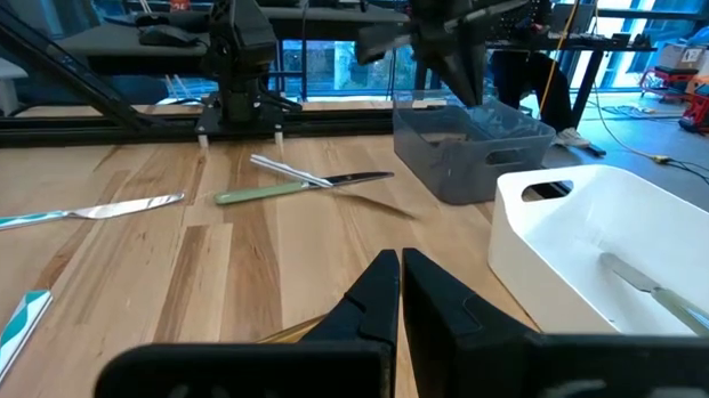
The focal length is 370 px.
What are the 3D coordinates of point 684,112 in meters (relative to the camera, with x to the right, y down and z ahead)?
(3.044, -0.801, 3.287)

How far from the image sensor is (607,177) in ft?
1.101

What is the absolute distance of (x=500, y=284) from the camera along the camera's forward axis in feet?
1.031

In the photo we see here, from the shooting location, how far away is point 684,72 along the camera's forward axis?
3.779 meters

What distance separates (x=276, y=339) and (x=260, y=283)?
60mm

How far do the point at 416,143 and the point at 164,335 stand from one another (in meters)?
0.340

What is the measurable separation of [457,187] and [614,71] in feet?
14.513

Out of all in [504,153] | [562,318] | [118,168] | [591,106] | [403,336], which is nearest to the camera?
[403,336]

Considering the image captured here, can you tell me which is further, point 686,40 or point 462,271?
point 686,40

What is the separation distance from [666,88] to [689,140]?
1288mm

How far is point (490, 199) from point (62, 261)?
425 mm

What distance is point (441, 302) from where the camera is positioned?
0.229 ft

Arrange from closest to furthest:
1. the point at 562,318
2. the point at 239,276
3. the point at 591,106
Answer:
1. the point at 562,318
2. the point at 239,276
3. the point at 591,106

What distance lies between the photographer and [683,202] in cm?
28.2

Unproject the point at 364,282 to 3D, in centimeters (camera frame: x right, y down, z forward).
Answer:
(0.2, 1.8, 8.0)

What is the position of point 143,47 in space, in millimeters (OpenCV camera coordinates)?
(-456, -328, 807)

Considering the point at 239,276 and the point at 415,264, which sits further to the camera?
the point at 239,276

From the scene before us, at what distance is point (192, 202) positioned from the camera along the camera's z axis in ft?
1.343

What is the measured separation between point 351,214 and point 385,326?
0.339 meters

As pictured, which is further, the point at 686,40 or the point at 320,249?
the point at 686,40

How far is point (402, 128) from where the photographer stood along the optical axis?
50.3cm

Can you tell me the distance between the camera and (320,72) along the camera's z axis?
338.1 centimetres

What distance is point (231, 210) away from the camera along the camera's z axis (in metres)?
0.397
